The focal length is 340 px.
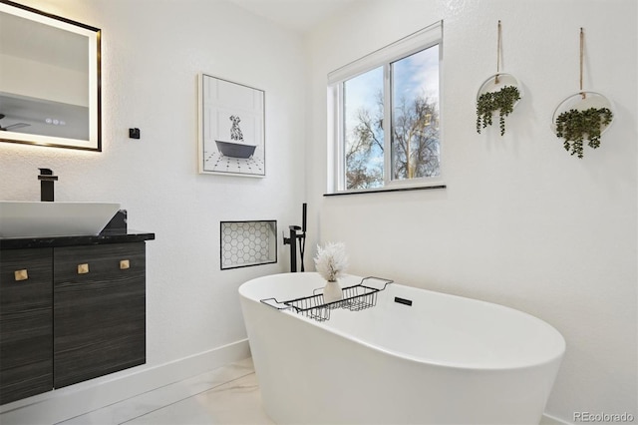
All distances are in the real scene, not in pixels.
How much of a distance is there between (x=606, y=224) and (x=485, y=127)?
29.2 inches

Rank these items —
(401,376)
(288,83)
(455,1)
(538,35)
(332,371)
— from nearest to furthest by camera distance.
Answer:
(401,376), (332,371), (538,35), (455,1), (288,83)

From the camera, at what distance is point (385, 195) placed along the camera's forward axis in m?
2.42

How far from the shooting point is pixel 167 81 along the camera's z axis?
225cm

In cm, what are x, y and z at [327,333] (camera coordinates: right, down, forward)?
(4, 50, 139)

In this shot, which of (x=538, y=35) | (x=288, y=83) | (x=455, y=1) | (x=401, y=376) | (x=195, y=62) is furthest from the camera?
(x=288, y=83)

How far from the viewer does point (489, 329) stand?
1.66 m

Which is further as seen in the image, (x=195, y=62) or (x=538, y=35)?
(x=195, y=62)

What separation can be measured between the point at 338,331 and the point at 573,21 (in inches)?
70.9

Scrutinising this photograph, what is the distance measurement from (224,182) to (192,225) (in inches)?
16.0

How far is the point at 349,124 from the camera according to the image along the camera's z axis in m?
2.90

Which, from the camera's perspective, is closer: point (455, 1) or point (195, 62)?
point (455, 1)

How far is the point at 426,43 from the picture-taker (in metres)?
2.19

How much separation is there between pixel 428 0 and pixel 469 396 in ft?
7.34

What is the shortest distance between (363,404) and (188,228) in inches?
64.4

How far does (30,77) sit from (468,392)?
8.16 feet

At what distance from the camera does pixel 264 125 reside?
9.02 feet

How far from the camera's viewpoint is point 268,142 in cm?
279

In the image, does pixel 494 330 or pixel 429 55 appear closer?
pixel 494 330

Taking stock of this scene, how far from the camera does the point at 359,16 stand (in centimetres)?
259

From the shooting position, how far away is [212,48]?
2469 mm

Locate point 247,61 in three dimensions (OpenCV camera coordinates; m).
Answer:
(-0.57, -1.20, 2.66)

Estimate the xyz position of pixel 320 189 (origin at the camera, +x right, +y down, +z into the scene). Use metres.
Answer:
(0.01, -0.21, 2.95)
